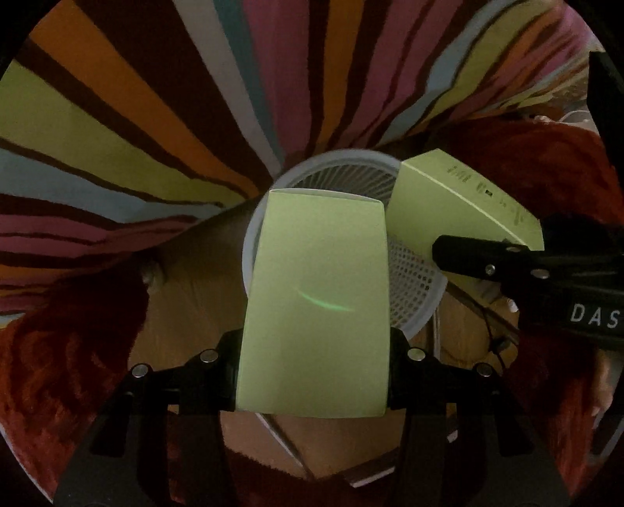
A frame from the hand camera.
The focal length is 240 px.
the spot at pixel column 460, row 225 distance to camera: 97 millimeters
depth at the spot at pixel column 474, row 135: 293 millimeters
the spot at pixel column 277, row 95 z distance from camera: 108 millimeters
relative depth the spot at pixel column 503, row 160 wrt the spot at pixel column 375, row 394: 176 millimeters
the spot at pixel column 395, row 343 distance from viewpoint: 79 millimeters
